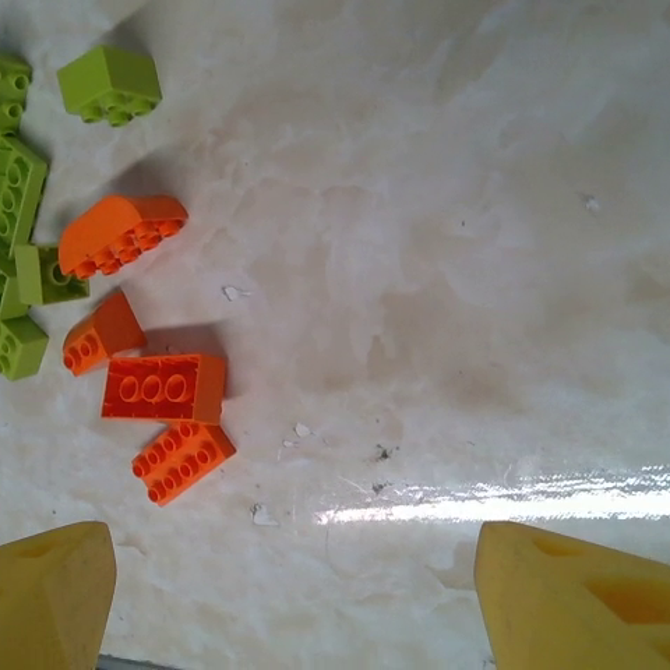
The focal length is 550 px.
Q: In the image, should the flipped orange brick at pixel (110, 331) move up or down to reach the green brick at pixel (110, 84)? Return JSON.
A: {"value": "up"}
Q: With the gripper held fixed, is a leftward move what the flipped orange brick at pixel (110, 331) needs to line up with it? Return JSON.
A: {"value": false}
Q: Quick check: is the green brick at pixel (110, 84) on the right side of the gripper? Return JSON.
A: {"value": false}
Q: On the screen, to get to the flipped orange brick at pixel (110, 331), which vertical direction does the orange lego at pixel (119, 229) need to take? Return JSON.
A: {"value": "down"}
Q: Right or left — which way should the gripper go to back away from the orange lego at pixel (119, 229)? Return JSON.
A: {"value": "right"}
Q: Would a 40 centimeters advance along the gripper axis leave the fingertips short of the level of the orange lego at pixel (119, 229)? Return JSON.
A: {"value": false}
